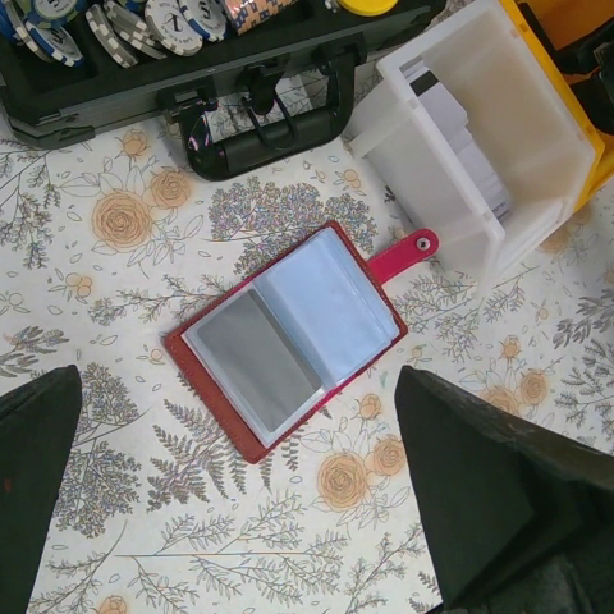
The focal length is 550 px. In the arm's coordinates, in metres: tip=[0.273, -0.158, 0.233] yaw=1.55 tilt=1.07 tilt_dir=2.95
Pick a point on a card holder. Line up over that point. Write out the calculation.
Card holder: pixel (279, 344)
Where the gripper would land: (142, 397)
Offset right in the picture ≈ 0.091 m
Offset up in the picture ≈ 0.037 m
Picture right, in the arm's axes = (cos(yaw), sin(yaw)) = (cos(1.55), sin(1.55)) = (0.021, 1.000)
Picture up, in the arm's axes = (-sin(yaw), cos(yaw)) = (-1.000, 0.021)
Move = offset right × picture right + offset up × picture up = 0.091 × (0.021, 1.000) + 0.037 × (-1.000, 0.021) = (-0.035, 0.092) m
Goal = tip + move = (0.273, -0.158) + (-0.035, 0.092) = (0.238, -0.066) m
Length of the move = √((-0.035)² + 0.092²) = 0.098 m
Lined up already (within 0.02 m)? 0.098 ≥ 0.02, so no
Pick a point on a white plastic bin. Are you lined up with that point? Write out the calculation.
White plastic bin: pixel (471, 50)
Where the gripper would land: (142, 397)
Offset right in the picture ≈ 0.228 m
Offset up in the picture ≈ 0.259 m
Picture right, in the arm's axes = (cos(yaw), sin(yaw)) = (cos(1.55), sin(1.55)) = (0.021, 1.000)
Picture up, in the arm's axes = (-sin(yaw), cos(yaw)) = (-1.000, 0.021)
Move = offset right × picture right + offset up × picture up = 0.228 × (0.021, 1.000) + 0.259 × (-1.000, 0.021) = (-0.254, 0.233) m
Goal = tip + move = (0.273, -0.158) + (-0.254, 0.233) = (0.019, 0.075) m
Length of the move = √((-0.254)² + 0.233²) = 0.345 m
Lined up (within 0.02 m)? 0.345 ≥ 0.02, so no
